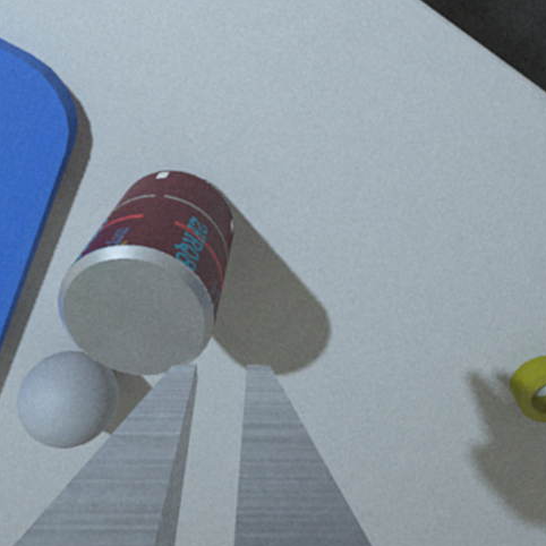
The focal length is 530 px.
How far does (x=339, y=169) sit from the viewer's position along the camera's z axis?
324 millimetres

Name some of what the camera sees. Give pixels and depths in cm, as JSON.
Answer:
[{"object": "can", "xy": [151, 275], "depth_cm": 23.7}, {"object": "ball", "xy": [67, 400], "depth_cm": 34.8}]

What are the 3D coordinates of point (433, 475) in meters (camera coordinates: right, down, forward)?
(0.138, 0.174, 0.457)

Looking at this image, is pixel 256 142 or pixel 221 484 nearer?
pixel 256 142

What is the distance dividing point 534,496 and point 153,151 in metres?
0.432

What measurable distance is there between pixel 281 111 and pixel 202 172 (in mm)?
62

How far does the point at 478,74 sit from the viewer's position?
29.4 cm

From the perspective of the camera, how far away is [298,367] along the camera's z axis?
402 millimetres

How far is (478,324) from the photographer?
378mm

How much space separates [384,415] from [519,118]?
24.2cm

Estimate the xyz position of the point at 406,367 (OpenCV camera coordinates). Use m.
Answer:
(0.100, 0.071, 0.399)

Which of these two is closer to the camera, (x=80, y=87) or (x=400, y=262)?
(x=80, y=87)

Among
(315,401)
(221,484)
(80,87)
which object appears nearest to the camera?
(80,87)

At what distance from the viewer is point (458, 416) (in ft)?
1.387

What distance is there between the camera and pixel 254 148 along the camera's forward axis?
319mm

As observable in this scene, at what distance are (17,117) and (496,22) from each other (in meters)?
1.118

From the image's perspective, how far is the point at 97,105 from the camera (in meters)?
0.309

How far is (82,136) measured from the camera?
12.52 inches
